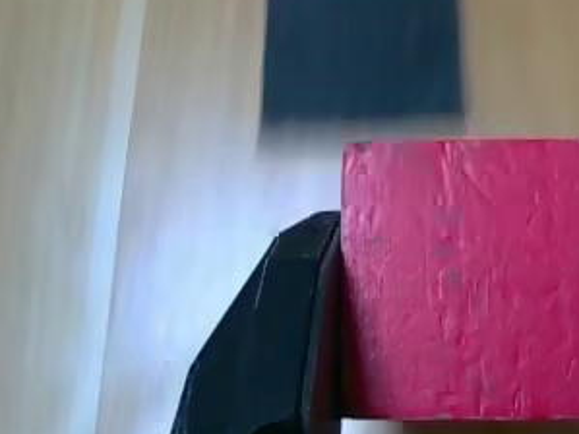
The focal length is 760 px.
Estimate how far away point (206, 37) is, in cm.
19.3
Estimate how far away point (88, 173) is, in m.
0.180
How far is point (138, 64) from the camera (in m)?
0.191
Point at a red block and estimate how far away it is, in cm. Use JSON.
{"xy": [479, 279], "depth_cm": 11.1}
